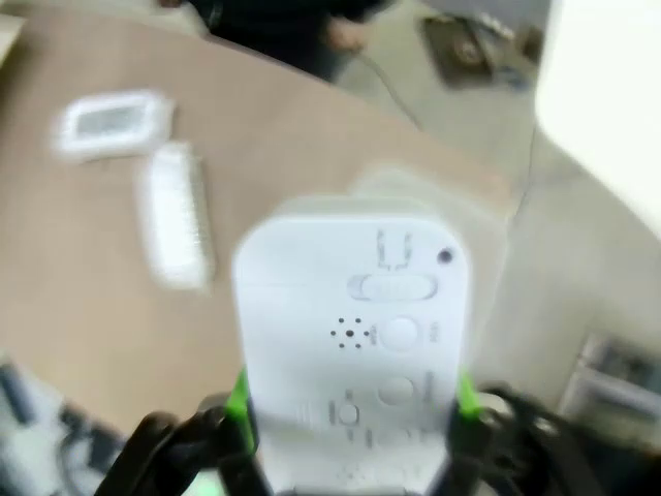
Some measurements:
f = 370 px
Q: From the camera's point of view, which is nearer: the point at [430, 314] or the point at [493, 98]?
a: the point at [493, 98] b: the point at [430, 314]
A: b
Q: I want the one farther from the camera, the point at [149, 471] or the point at [190, 55].
a: the point at [149, 471] b: the point at [190, 55]
A: b
Q: Compute the depth of the point at [208, 367] in camera coordinates.
a: 228 mm b: 488 mm
A: b
Q: Say whether the point at [397, 413] is located less than 200 mm from the camera that shot this.
a: No b: Yes
A: b
Q: What distance separates the point at [369, 211] from the camera?
a: 14 mm b: 27 mm c: 94 mm d: 51 mm
A: c
Q: Say how far the point at [149, 471] is from the point at [208, 367].
a: 201 mm b: 92 mm c: 961 mm d: 440 mm
A: d
Q: Find the distance between the point at [430, 314] and the point at [190, 55].
a: 551 mm b: 310 mm
A: a
Q: What's the as-the-crow-flies distance from the point at [493, 98] to the point at [397, 413]?
a: 1731 mm b: 196 mm c: 405 mm d: 838 mm
A: a
